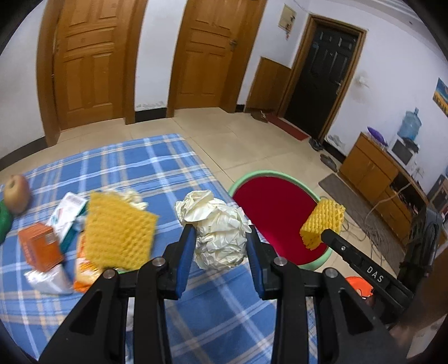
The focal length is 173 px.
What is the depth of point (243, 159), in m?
1.429
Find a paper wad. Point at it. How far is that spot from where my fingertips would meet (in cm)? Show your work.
Where the fingertips would meet: at (222, 230), depth ≈ 13.1 cm
Paper wad: at (218, 235), depth ≈ 10.4 cm
Ahead = object depth - fingertip depth = 10.4 - 13.1 = -2.7 cm
Right of the fingertips ≈ -0.2 cm
Down from the fingertips ≈ -0.3 cm
Straight-line distance = √(ahead² + right² + down²) = √((-2.7)² + (-0.2)² + (-0.3)²) = 2.7 cm
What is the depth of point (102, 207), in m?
0.146
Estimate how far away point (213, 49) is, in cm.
158.7
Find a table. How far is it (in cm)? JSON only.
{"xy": [157, 167], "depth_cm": 30.9}
